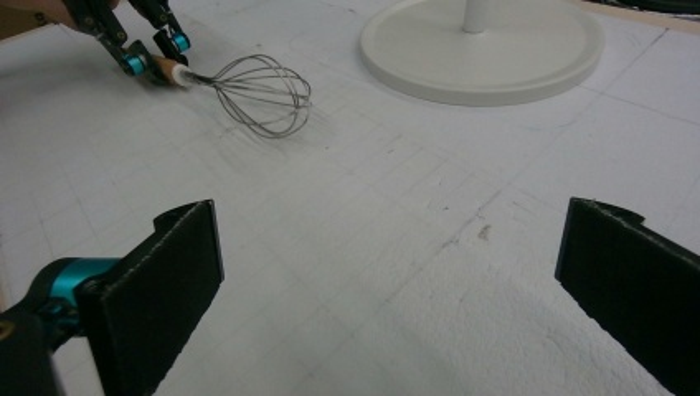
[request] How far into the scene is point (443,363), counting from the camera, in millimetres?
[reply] Approx. 148 mm
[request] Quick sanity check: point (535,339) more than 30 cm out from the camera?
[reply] No
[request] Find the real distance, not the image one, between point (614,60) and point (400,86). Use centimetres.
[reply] Approx. 17.2 cm
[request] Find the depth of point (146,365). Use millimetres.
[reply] Approx. 63 mm
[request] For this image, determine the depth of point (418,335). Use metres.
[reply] Approx. 0.157 m
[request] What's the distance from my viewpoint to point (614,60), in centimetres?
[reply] Approx. 28.3 cm
